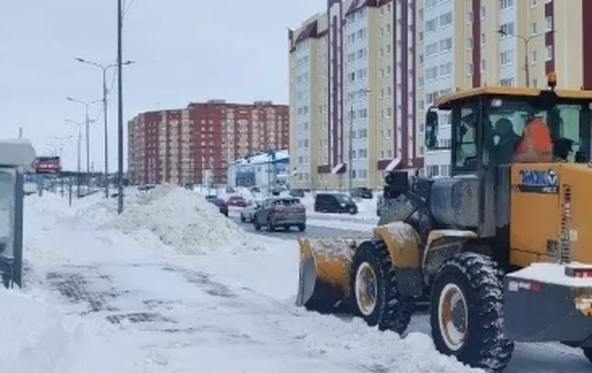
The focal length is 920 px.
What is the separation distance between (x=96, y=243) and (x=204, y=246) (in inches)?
141

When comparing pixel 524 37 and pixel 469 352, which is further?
pixel 524 37

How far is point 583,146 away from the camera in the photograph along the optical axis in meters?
9.45

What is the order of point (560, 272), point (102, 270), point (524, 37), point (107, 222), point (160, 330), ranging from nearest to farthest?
point (560, 272) < point (160, 330) < point (102, 270) < point (107, 222) < point (524, 37)

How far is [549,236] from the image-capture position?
8195 mm

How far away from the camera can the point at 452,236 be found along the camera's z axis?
938 centimetres

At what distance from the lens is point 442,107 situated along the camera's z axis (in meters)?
10.0

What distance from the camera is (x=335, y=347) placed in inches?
384

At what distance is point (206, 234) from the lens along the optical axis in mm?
25358

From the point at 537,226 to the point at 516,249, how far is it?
0.43 meters

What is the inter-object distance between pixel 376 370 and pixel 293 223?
98.5 ft

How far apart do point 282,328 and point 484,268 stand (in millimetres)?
3588

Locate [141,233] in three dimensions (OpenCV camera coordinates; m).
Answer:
(-4.41, 1.34, 26.48)

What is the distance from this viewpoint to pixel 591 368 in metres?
8.79

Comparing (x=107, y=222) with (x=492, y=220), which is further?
(x=107, y=222)

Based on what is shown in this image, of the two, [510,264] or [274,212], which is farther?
[274,212]

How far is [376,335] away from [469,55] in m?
68.7

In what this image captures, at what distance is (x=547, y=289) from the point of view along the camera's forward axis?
7352 millimetres

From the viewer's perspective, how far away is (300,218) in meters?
38.5

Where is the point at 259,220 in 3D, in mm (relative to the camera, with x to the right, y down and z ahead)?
(-1571, 1475, 40090)

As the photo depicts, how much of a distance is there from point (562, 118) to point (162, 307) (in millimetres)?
6424

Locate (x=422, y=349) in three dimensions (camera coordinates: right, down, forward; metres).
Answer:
(1.24, 1.59, 8.94)

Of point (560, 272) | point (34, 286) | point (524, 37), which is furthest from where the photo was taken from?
point (524, 37)
